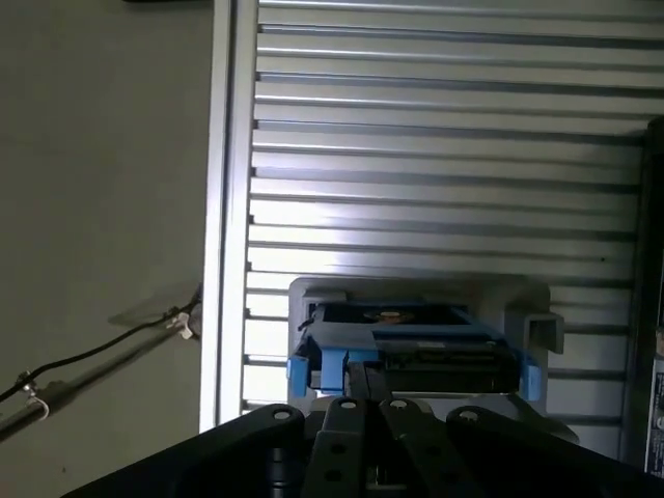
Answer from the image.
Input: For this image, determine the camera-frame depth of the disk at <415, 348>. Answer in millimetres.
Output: ~199 mm
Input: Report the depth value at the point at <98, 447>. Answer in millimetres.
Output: ~1193 mm
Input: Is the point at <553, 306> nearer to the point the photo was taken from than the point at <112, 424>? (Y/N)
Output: Y
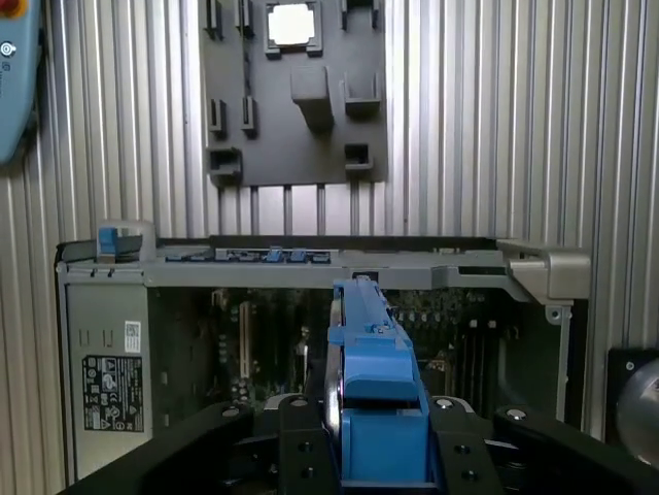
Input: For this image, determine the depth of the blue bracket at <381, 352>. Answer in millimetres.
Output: ~116 mm
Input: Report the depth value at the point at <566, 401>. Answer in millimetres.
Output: ~326 mm
